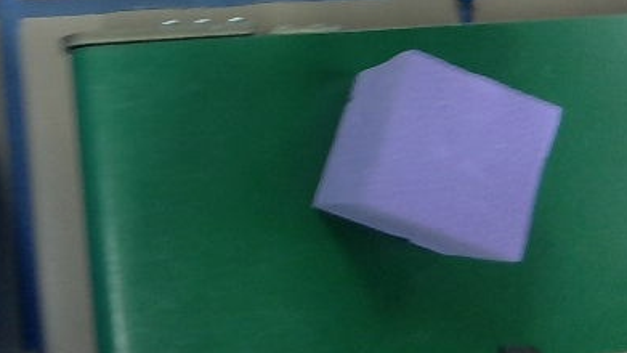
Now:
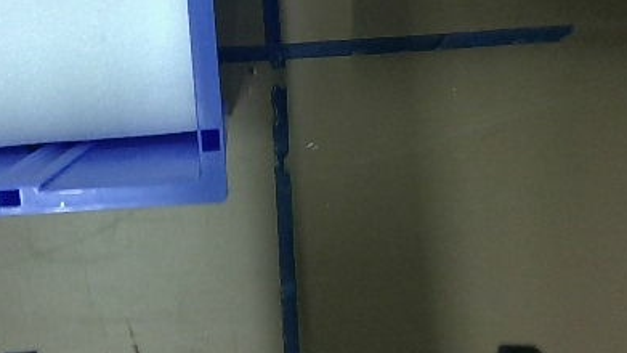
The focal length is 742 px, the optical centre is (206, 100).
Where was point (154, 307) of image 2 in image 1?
out of view
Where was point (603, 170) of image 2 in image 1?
out of view
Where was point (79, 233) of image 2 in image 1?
out of view
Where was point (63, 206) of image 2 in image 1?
out of view
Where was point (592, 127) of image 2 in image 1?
out of view
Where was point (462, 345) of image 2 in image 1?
out of view
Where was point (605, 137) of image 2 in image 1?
out of view
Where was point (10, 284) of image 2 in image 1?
out of view
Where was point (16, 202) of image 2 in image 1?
out of view
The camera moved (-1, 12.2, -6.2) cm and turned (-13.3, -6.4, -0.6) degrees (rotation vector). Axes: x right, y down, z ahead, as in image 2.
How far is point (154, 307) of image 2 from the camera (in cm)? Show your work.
In image 1: out of view, so can't triangulate
Depth ~ 49.2 cm
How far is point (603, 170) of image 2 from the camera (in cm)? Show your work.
In image 1: out of view, so can't triangulate
Depth ~ 46.7 cm
